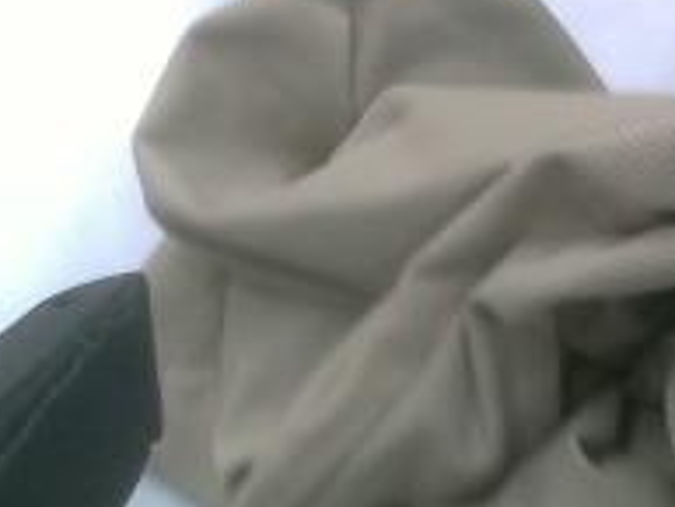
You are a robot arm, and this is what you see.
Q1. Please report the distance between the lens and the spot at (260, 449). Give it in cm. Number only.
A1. 13.6

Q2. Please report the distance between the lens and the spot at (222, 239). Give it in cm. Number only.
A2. 14.9

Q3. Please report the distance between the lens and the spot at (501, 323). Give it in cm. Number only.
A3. 10.0

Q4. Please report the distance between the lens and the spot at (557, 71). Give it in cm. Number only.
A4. 19.3

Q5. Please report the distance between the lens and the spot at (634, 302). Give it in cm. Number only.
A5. 9.6

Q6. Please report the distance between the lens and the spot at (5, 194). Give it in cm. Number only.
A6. 22.6

